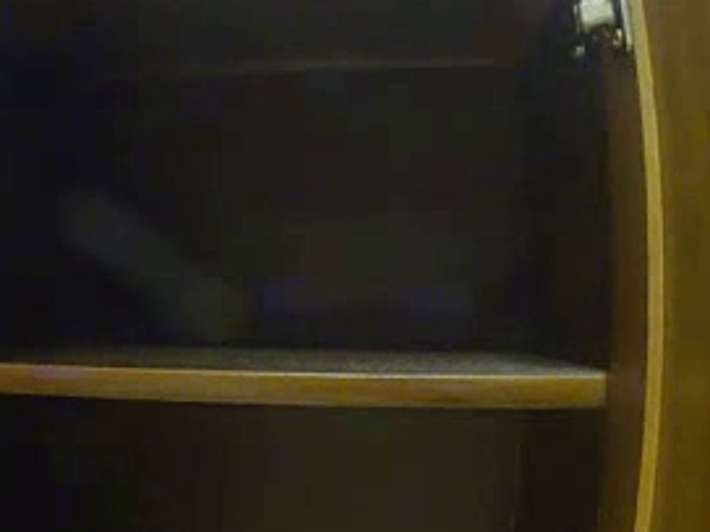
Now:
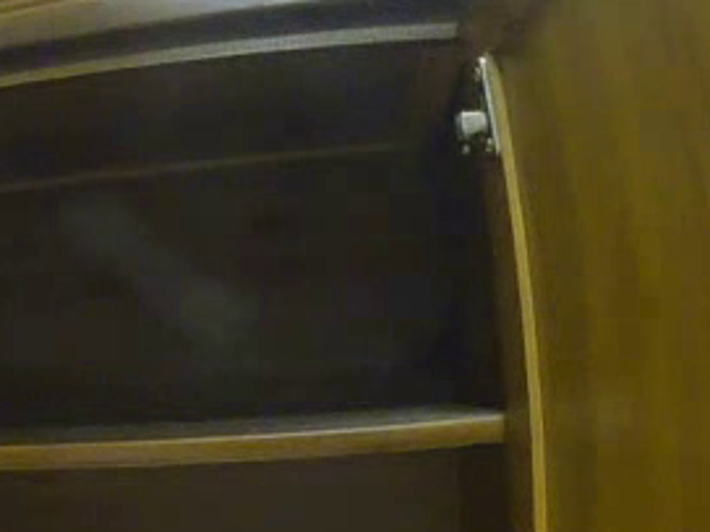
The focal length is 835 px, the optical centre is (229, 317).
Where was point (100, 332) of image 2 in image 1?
[141, 248]
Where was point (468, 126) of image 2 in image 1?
[589, 18]
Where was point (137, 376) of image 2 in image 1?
[178, 300]
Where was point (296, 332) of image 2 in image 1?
[359, 261]
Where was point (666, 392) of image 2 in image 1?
out of view
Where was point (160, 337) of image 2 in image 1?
[207, 258]
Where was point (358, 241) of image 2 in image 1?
[437, 164]
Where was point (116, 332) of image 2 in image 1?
[159, 249]
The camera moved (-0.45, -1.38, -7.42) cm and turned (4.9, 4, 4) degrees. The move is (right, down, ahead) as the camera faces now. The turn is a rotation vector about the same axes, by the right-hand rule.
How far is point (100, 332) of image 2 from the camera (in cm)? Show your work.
In image 1: (141, 248)
Lens distortion: too large to triangulate
Depth ≈ 72.1 cm
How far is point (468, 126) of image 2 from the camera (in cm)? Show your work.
In image 1: (589, 18)
Lens distortion: too large to triangulate
Depth ≈ 37.6 cm
